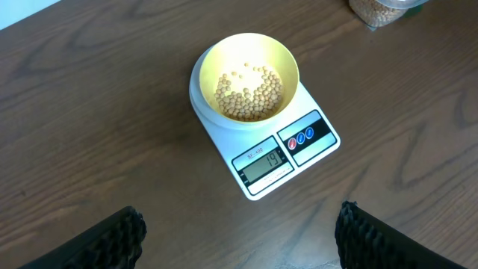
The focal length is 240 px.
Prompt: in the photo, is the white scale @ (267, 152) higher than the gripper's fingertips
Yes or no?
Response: Yes.

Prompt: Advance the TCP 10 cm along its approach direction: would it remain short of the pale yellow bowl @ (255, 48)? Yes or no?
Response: Yes.

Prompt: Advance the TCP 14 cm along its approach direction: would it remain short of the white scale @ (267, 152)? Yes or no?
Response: Yes.

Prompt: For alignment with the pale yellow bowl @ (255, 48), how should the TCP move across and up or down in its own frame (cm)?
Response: 1.9 right / 3.4 up

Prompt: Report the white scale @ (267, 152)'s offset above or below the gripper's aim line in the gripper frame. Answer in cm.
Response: 9.2 down

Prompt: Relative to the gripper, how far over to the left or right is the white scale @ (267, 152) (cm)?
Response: 3.7 right

